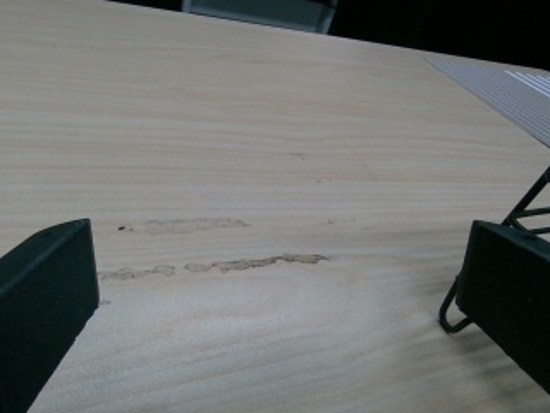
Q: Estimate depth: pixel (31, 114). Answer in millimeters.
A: 200 mm
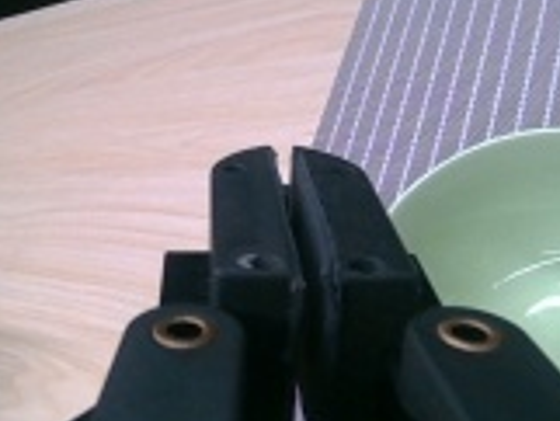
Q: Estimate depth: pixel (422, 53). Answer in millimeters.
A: 423 mm
